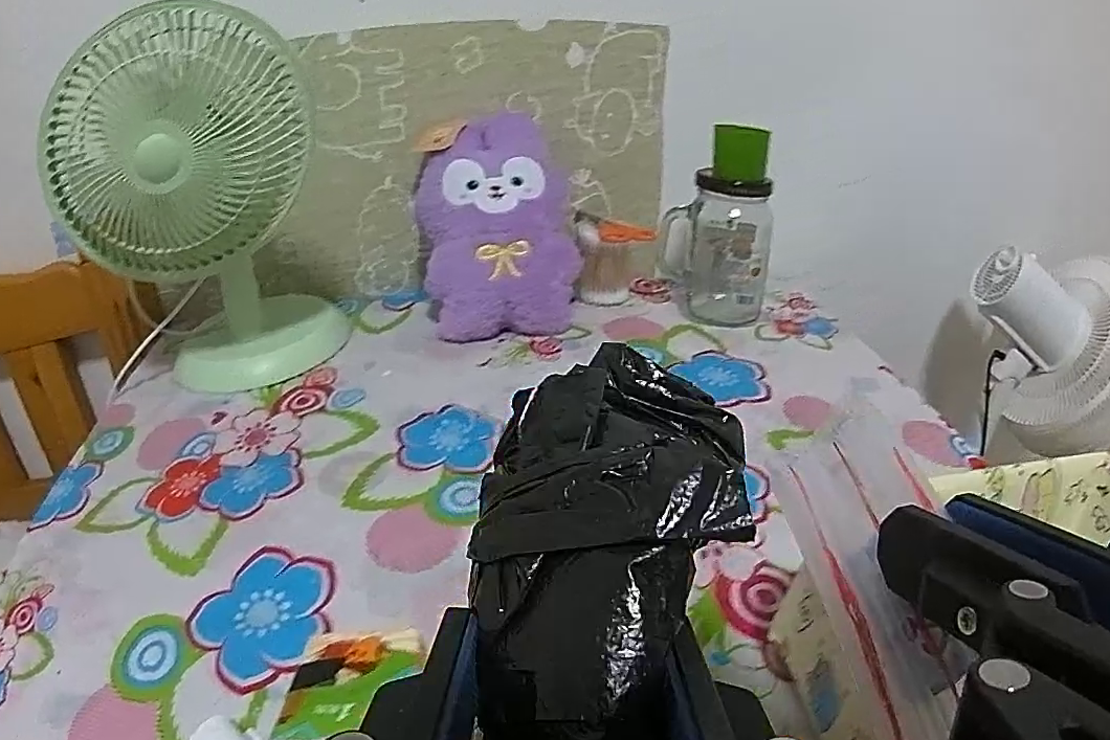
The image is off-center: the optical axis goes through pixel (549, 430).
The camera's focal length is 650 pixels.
Q: What are the coordinates, in cm, of the purple plush in a camera-centered frame with axes x right, y down, z forward?
A: (-6.0, -22.5, 53.2)
Q: Determine the vector, in cm, from the camera's origin to the green fan, with components along x right, y down, z forward.
A: (-26.0, -20.8, 33.9)
